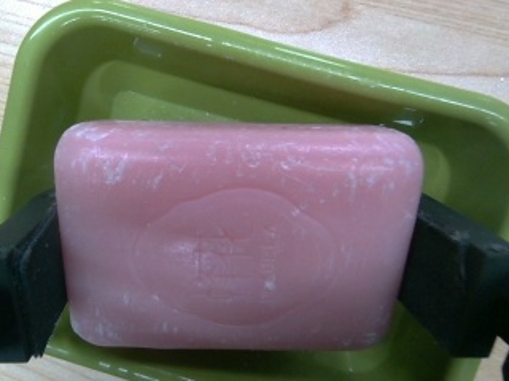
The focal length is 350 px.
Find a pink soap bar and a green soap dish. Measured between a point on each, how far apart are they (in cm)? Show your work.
Pink soap bar: pixel (236, 224), depth ≈ 6.6 cm
Green soap dish: pixel (118, 61), depth ≈ 9.8 cm
Gap across the image ≈ 5.3 cm
Depth gap = 9.8 - 6.6 = 3.2 cm
Distance = √(gap across the image² + depth gap²) = √(5.3² + 3.2²) = 6.2 cm
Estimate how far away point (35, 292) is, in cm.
6.4
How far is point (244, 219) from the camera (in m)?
0.066
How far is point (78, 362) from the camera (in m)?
0.088
